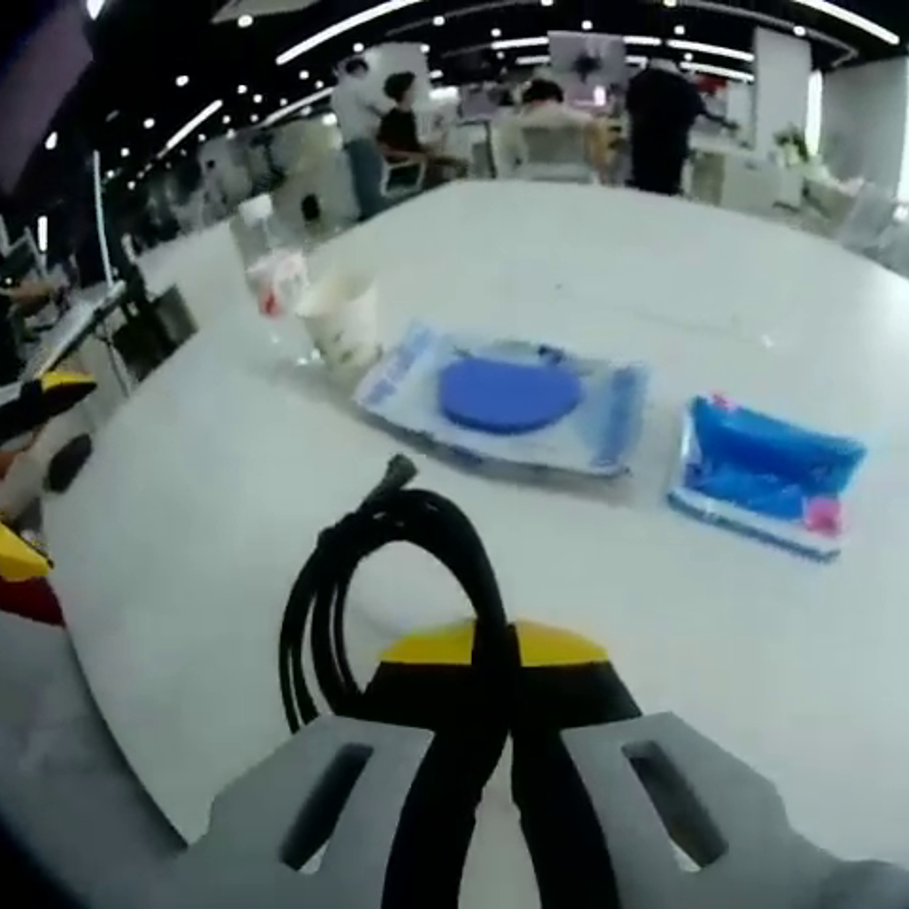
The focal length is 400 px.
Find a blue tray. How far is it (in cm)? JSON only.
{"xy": [506, 404], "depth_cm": 27.8}
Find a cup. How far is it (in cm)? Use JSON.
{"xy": [341, 317], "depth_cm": 28.4}
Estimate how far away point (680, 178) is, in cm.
189.9
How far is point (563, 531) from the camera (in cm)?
22.4
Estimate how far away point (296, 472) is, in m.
0.274
